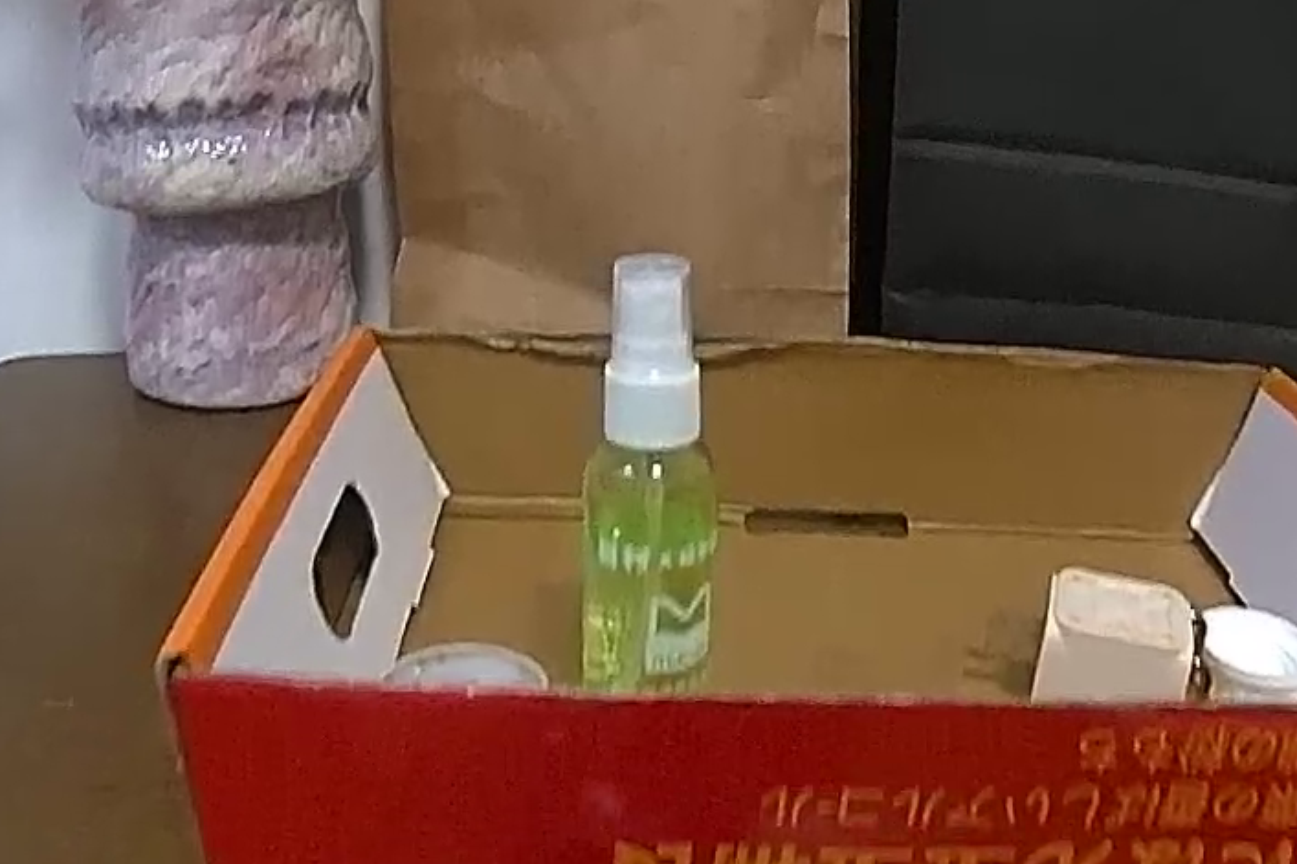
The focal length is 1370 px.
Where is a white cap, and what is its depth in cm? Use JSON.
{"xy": [654, 376], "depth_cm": 30.5}
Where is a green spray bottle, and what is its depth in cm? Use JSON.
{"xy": [654, 494], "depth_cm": 31.6}
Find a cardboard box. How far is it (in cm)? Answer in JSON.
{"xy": [868, 775], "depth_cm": 26.4}
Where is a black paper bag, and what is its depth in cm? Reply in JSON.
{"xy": [1152, 79], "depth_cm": 48.3}
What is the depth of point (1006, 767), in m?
0.26
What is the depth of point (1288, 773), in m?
0.26
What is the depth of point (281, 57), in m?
0.52
